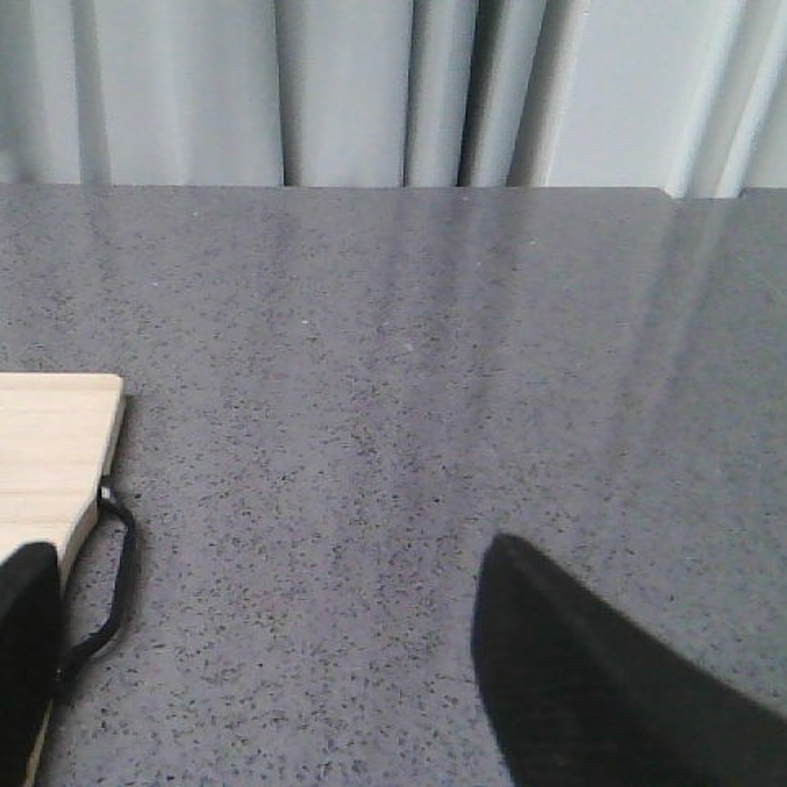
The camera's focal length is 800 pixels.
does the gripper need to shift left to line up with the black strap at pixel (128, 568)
Yes

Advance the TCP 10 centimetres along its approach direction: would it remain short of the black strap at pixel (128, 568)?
Yes

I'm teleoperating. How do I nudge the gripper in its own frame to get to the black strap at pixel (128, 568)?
6.4 centimetres left, 12.9 centimetres down and 19.8 centimetres forward

